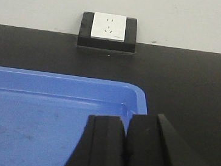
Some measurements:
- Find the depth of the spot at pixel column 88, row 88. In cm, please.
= 50.6
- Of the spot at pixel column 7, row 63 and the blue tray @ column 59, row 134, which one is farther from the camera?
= spot at pixel column 7, row 63
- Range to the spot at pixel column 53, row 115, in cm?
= 45.9
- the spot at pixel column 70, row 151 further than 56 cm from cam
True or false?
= False
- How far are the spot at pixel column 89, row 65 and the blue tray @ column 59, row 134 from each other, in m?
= 0.247
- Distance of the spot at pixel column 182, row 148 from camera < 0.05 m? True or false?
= False
